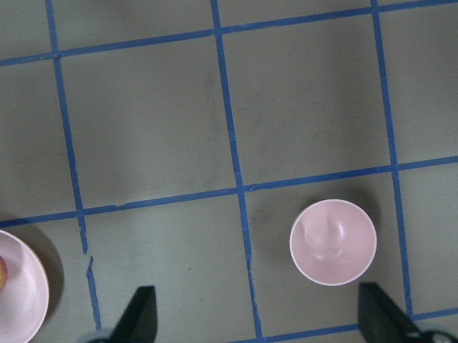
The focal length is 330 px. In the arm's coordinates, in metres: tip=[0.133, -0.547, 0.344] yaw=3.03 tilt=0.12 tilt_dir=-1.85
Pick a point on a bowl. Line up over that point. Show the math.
Bowl: at (333, 239)
Spot straight below the gripper: (236, 213)
Error right in the image: about 0.146 m
Error up in the image: about -0.042 m
Image right, in the arm's axes = (cos(yaw), sin(yaw)) = (cos(3.03), sin(3.03)) = (-0.994, 0.111)
Image up, in the arm's axes = (-sin(yaw), cos(yaw)) = (-0.111, -0.994)
Move = error right * image right + error up * image up = 0.146 * (-0.994, 0.111) + (-0.042) * (-0.111, -0.994) = (-0.140, 0.058) m
Goal = tip + move = (0.133, -0.547) + (-0.140, 0.058) = (-0.007, -0.489) m
Length of the move = sqrt((-0.140)^2 + 0.058^2) = 0.152 m
Already lined up (within 0.02 m)? 0.152 >= 0.02, so no
